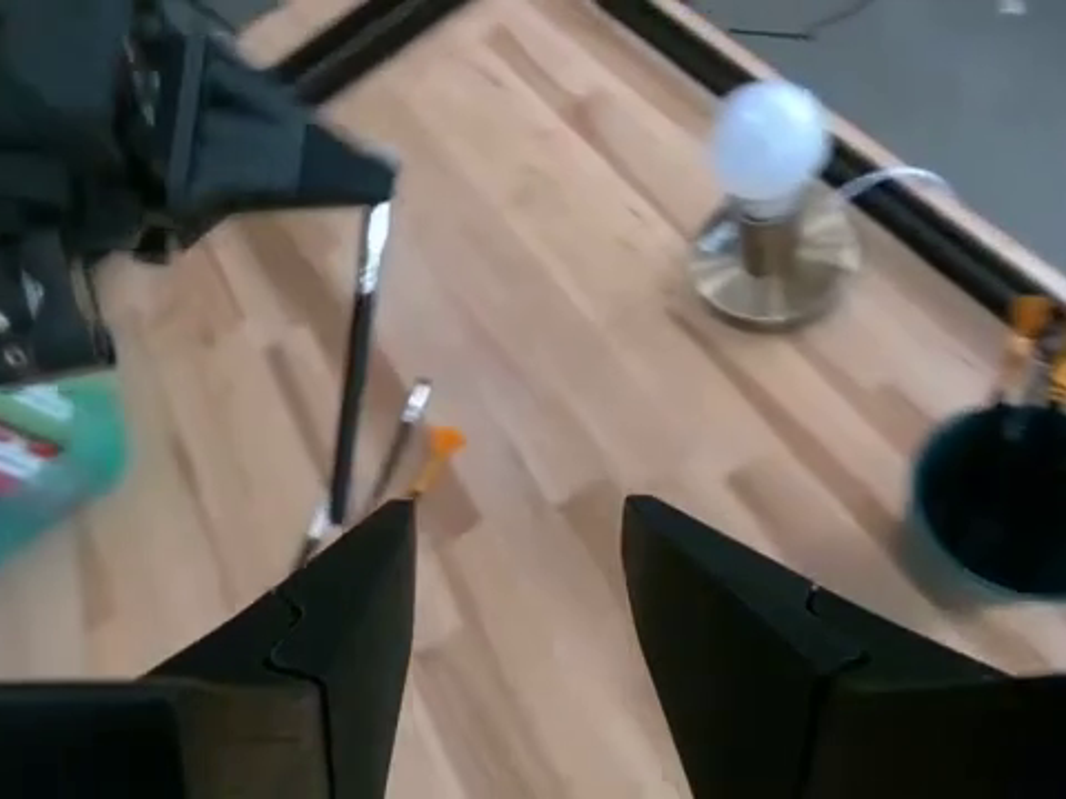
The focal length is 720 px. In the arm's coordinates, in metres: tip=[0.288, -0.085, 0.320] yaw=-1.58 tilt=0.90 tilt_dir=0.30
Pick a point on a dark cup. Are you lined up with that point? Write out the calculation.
Dark cup: at (1024, 509)
Going straight down, the gripper lands at: (704, 705)
Offset right in the image ≈ 0.149 m
Offset up in the image ≈ 0.069 m
Image right, in the arm's axes = (cos(yaw), sin(yaw)) = (cos(-1.58), sin(-1.58)) = (-0.009, -1.000)
Image up, in the arm's axes = (-sin(yaw), cos(yaw)) = (1.000, -0.009)
Move = offset right * image right + offset up * image up = 0.149 * (-0.009, -1.000) + 0.069 * (1.000, -0.009) = (0.068, -0.150) m
New position = tip + move = (0.288, -0.085) + (0.068, -0.150) = (0.356, -0.235) m
Distance to move = sqrt(0.068^2 + (-0.150)^2) = 0.165 m
Lined up (within 0.02 m)? 0.165 >= 0.02, so no
